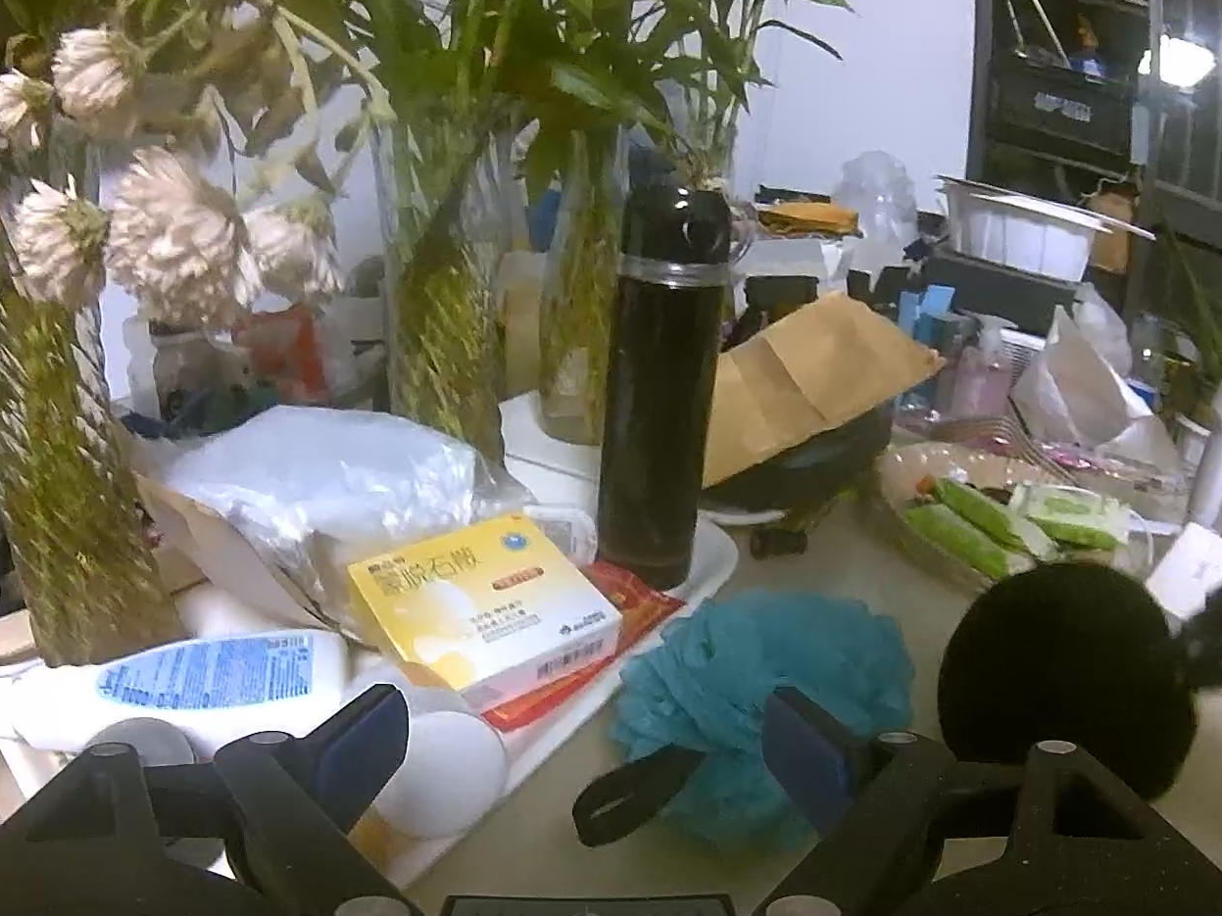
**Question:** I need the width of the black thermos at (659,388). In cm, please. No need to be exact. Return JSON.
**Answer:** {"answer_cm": 6}

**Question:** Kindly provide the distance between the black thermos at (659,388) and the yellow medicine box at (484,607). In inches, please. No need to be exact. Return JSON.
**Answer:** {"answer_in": 6}

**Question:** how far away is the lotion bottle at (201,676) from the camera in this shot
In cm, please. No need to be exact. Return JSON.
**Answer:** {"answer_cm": 29}

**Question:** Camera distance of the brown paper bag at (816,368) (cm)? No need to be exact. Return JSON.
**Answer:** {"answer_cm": 51}

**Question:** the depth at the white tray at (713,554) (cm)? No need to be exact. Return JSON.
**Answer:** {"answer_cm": 48}

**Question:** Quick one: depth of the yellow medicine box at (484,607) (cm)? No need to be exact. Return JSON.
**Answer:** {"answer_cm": 36}

